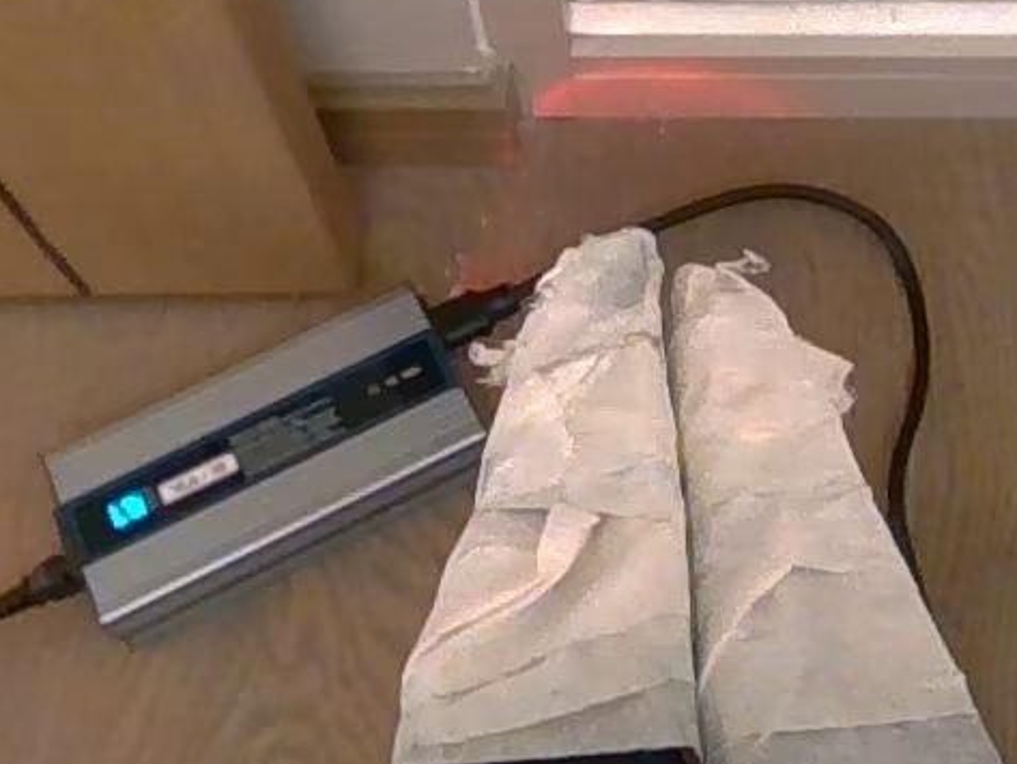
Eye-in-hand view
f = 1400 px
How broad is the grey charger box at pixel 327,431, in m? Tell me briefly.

The grey charger box at pixel 327,431 is roughly 0.110 m across.

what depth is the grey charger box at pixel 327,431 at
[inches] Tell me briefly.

From the lens, the grey charger box at pixel 327,431 is about 29.7 in away.

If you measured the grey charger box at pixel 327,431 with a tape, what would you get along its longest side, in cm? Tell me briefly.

Measured end to end, the grey charger box at pixel 327,431 is approximately 22.3 cm.

